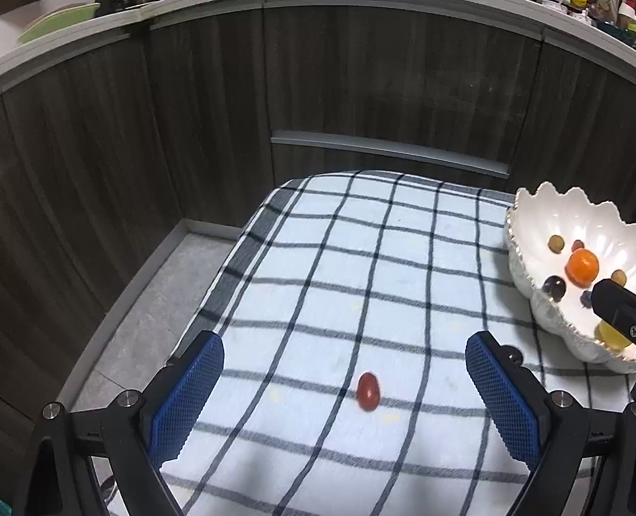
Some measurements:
- estimated 3D distance, the spot at (200, 269) to the spot at (537, 279): 0.96 m
- estimated 3D distance, the spot at (462, 93) to the spot at (479, 428): 0.62 m
- estimated 3D distance, the spot at (305, 70) to the spot at (446, 143): 0.36 m
- the spot at (479, 428) distance from lens: 0.20 m
